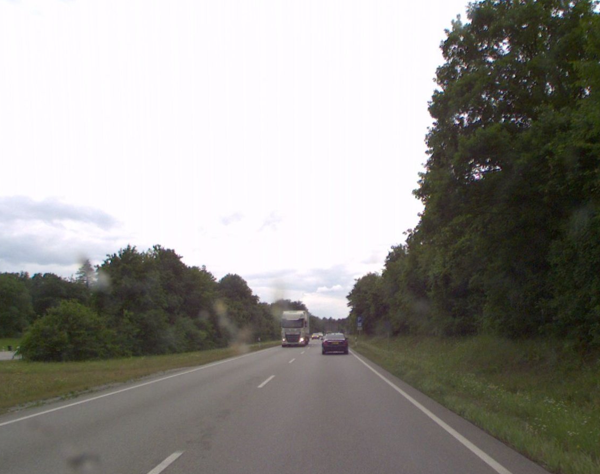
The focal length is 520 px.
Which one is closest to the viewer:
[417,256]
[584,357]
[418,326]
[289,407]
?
[289,407]

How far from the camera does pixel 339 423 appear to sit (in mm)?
8211

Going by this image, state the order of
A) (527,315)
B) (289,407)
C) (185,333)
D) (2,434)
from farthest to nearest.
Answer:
(185,333) > (527,315) > (289,407) > (2,434)

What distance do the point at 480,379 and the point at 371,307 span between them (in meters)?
57.2

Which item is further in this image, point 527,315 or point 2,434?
point 527,315

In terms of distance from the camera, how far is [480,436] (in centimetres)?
685

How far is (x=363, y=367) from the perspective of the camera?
21.6m

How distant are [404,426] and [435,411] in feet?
5.83

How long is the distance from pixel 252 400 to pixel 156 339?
46.5 m

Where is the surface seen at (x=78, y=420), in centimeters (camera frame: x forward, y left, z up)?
(913, 404, -329)

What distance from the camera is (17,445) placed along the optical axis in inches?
280

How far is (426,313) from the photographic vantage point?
37.4 metres

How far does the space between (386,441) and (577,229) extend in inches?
345

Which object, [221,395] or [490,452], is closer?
[490,452]

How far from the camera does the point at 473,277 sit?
79.2 ft

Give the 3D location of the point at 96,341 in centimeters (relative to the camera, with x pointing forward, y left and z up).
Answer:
(4393, 1730, -888)

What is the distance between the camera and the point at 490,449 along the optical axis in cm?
607

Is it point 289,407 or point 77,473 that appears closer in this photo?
point 77,473

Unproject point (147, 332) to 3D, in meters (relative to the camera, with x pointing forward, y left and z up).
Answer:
(50.47, 14.95, -9.33)

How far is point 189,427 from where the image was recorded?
8101mm

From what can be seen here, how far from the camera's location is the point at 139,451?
6.50 m

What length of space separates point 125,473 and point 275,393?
291 inches

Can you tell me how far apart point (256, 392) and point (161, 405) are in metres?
2.80
